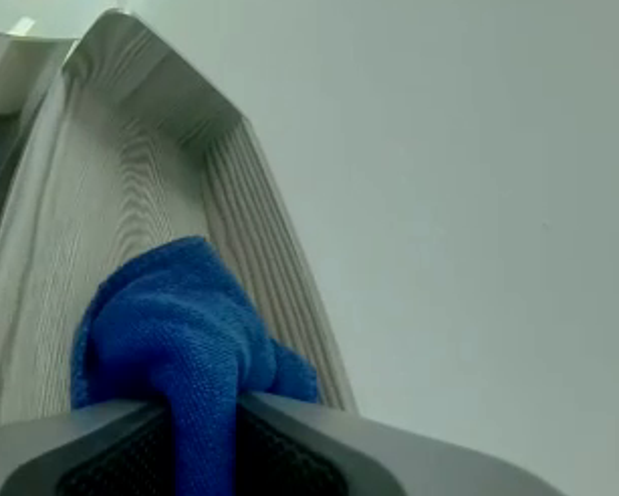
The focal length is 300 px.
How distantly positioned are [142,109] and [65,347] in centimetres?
16.2

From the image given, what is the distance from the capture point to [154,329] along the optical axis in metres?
0.09

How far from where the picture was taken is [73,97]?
5.06 inches

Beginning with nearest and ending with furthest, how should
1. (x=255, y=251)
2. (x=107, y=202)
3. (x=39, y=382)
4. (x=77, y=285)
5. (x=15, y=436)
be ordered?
(x=15, y=436) < (x=39, y=382) < (x=77, y=285) < (x=107, y=202) < (x=255, y=251)

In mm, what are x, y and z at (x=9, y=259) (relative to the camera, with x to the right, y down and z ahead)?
(-97, 4, 68)

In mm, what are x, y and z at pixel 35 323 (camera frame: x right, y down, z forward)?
(-85, 25, 69)

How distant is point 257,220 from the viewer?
17.9cm

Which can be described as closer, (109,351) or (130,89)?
(109,351)

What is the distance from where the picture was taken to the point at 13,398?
53mm

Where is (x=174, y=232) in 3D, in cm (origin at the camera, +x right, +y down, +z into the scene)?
(-7.6, -0.9, 16.0)

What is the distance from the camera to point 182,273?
0.11 meters

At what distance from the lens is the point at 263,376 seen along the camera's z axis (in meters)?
0.11

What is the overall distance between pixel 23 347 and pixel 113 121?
147 mm

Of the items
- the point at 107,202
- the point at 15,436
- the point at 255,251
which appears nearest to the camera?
the point at 15,436

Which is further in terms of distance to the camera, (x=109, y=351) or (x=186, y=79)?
(x=186, y=79)

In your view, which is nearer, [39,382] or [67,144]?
[39,382]

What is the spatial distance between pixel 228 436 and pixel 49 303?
0.08m

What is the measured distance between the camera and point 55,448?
46 mm

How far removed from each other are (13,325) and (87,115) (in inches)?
5.13

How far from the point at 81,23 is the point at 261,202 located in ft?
2.96

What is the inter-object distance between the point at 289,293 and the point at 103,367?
94 millimetres

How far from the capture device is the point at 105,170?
0.13 m

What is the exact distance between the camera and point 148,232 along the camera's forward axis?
0.14 metres
